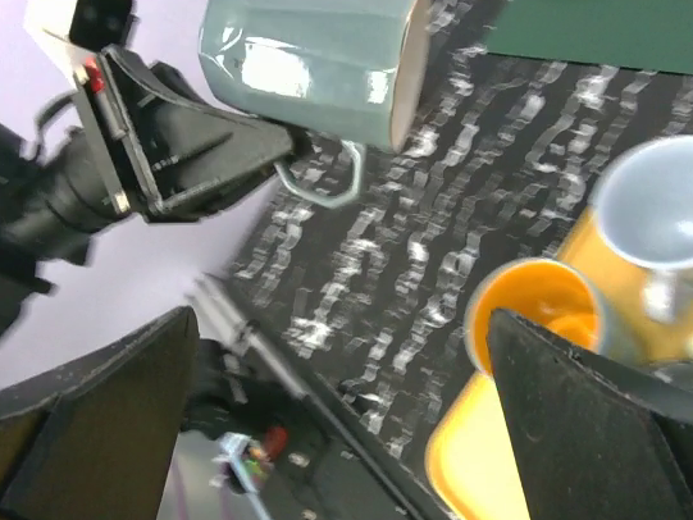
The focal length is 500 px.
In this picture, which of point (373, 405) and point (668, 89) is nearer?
point (668, 89)

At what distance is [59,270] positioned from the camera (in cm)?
69.9

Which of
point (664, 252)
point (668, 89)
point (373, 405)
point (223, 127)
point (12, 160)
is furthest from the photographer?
point (373, 405)

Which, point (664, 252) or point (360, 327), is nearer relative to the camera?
point (664, 252)

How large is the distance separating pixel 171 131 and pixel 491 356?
8.36 inches

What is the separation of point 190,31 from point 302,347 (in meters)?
0.44

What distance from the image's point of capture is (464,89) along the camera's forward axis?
1.896 feet

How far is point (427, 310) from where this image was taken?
0.50 m

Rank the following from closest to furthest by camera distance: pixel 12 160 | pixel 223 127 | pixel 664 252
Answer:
1. pixel 223 127
2. pixel 12 160
3. pixel 664 252

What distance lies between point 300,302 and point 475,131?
0.955ft

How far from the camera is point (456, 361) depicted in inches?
18.00

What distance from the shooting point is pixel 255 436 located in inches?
22.02

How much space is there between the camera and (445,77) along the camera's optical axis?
60.7 cm

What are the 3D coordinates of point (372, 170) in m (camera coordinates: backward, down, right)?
(-0.633, -0.112, 0.032)

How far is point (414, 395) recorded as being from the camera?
1.556ft

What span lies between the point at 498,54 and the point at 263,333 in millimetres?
443

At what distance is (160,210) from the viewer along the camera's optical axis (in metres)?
0.27

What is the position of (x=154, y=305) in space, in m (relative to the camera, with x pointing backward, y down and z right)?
(-0.806, 0.073, -0.309)

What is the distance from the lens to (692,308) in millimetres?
348

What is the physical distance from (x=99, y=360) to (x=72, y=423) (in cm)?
2.1

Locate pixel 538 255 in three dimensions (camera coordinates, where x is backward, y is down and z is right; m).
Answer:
(-0.442, -0.004, 0.170)

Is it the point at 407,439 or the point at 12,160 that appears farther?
the point at 407,439

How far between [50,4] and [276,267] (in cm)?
44.9
